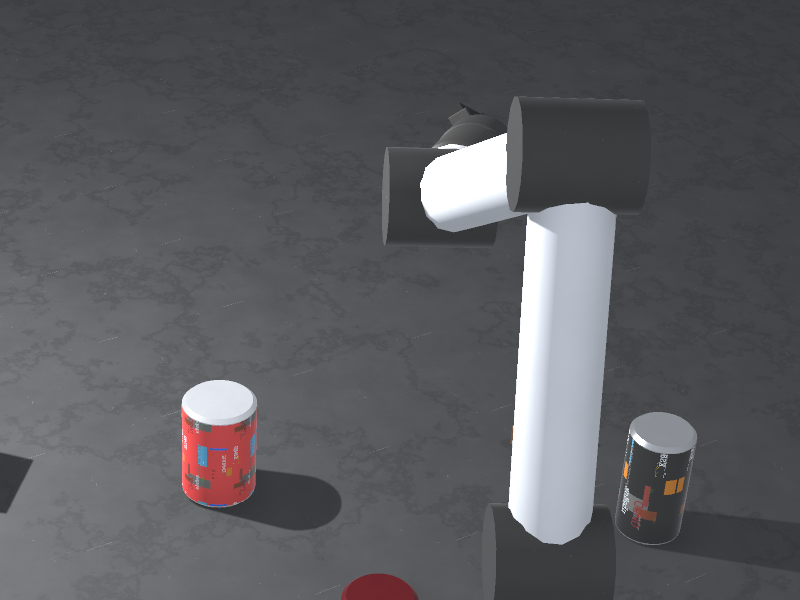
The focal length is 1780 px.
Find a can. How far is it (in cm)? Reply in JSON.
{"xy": [219, 443], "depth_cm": 173.7}
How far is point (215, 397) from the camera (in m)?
1.756
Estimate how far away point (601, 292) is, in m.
1.390
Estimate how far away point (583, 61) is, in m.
2.746
